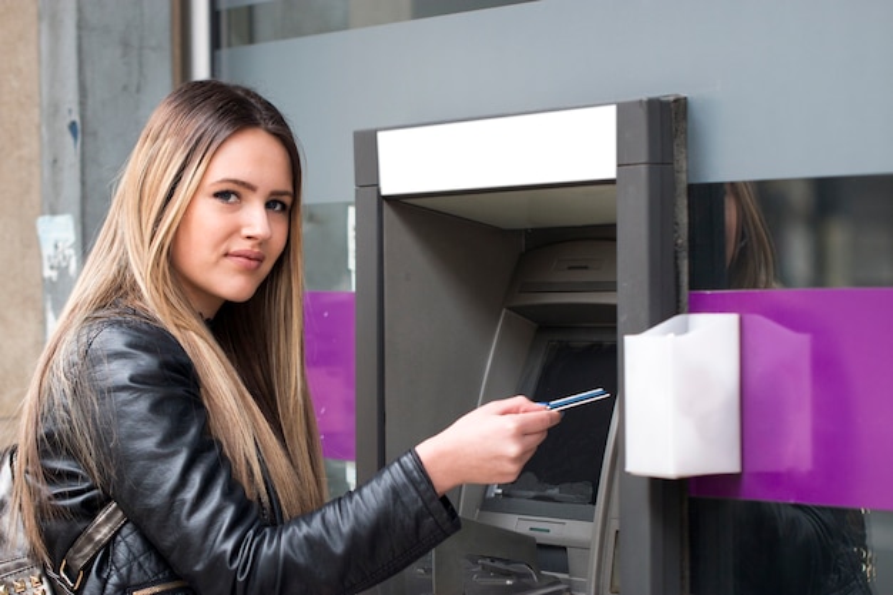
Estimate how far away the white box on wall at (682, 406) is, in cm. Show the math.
Endpoints: (684, 313), (684, 478)
Actual size ≈ 27.8 cm
Apparent size = 478 - 313 = 165 px
Focal length ≈ 1130 px
Depth = focal length × actual size / apparent size = 1130 × 27.8 / 165 = 190.4 cm
